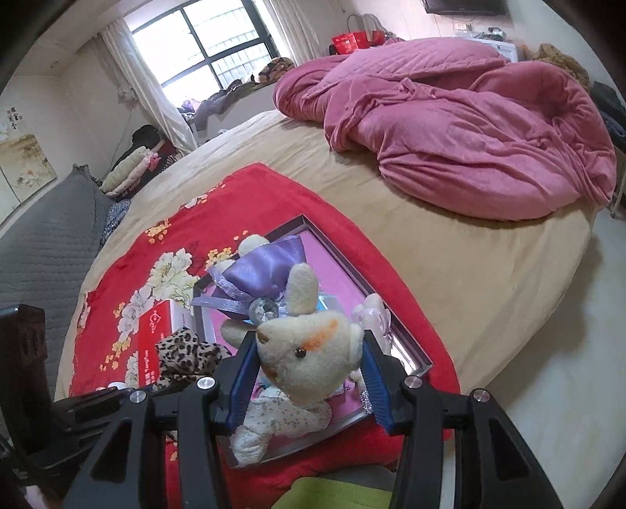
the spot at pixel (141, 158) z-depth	141.2cm
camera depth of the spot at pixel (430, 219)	33.1cm
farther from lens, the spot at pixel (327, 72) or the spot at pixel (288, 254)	the spot at pixel (327, 72)
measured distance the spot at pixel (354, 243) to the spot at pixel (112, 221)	164.7cm
